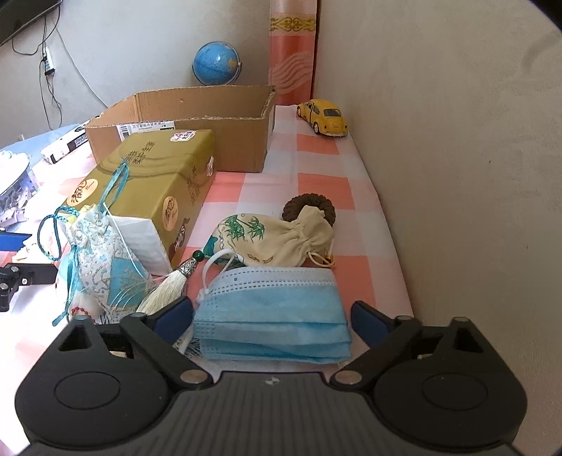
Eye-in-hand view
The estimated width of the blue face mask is 0.048 m.
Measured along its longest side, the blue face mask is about 0.073 m.
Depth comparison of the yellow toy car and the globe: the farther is the globe.
